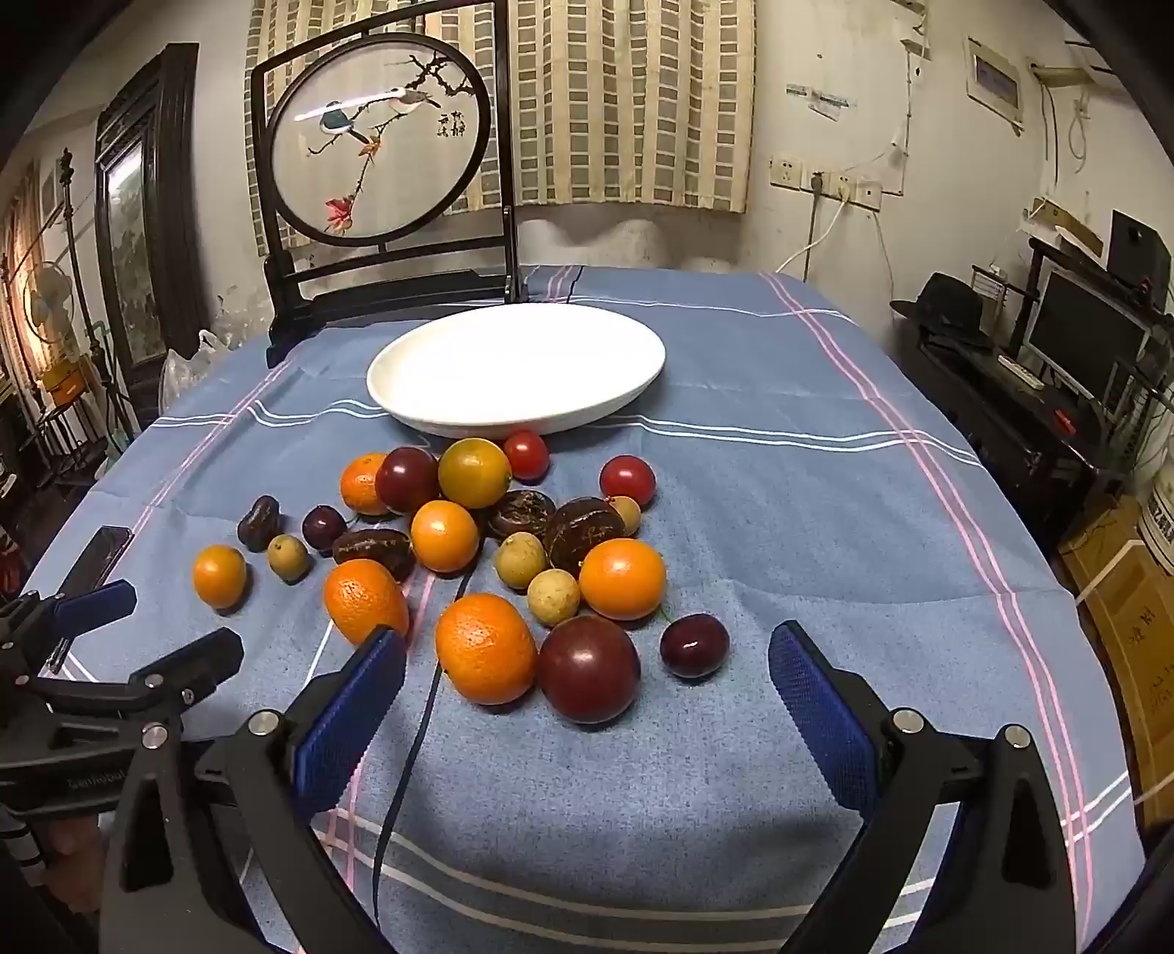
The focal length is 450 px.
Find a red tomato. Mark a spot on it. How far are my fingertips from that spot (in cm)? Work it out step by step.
Where the fingertips would meet: pixel (593, 623), depth ≈ 12.9 cm
Red tomato: pixel (527, 452), depth ≈ 27.5 cm
Ahead = object depth − fingertip depth = 27.5 − 12.9 = 14.6 cm
Right of the fingertips ≈ -3.9 cm
Down from the fingertips ≈ -6.5 cm
Total distance = √(ahead² + right² + down²) = √(14.6² + (-3.9)² + (-6.5)²) = 16.5 cm
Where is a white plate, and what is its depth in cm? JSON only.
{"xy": [486, 372], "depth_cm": 39.5}
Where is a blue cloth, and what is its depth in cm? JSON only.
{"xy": [817, 492], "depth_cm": 27.2}
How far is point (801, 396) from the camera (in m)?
0.365
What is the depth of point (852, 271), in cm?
100.7
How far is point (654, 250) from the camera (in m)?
1.070
